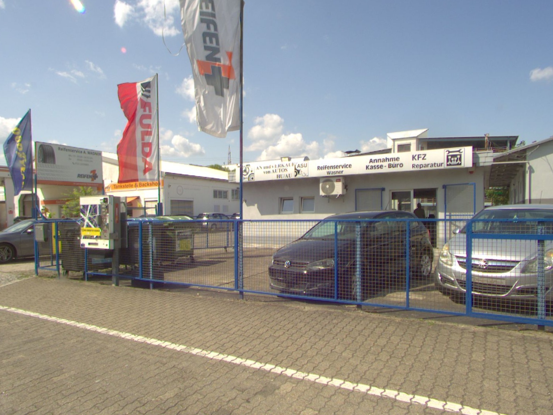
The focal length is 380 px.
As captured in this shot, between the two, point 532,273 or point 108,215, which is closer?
point 532,273

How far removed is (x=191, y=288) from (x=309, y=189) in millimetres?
9093

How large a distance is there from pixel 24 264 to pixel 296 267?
369 inches

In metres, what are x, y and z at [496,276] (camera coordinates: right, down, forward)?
(2.94, 0.89, 5.30)

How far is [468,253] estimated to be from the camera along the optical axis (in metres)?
5.68

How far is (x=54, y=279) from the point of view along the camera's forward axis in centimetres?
850

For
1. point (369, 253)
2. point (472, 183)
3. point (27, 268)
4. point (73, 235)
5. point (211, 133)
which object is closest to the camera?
point (369, 253)

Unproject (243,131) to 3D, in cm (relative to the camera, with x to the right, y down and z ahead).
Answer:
(-55, -120, 634)

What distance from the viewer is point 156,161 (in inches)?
510

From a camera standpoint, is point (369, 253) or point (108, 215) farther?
point (108, 215)

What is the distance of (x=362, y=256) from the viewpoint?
5.35 m

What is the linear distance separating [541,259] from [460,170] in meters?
9.29

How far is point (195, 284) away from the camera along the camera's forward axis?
8.17m

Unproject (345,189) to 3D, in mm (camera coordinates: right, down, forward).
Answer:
(2585, -648, 14733)

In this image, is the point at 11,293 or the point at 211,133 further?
the point at 11,293

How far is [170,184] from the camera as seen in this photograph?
99.2ft

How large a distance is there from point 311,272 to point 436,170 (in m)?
9.04

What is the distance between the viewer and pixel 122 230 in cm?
771

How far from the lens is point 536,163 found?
28.7 m

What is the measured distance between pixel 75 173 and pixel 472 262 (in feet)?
31.3

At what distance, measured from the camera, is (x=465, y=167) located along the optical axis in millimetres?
12574

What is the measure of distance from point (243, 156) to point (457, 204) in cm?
960

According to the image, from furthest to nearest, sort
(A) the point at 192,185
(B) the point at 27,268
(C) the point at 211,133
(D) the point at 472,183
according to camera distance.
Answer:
(A) the point at 192,185, (D) the point at 472,183, (B) the point at 27,268, (C) the point at 211,133
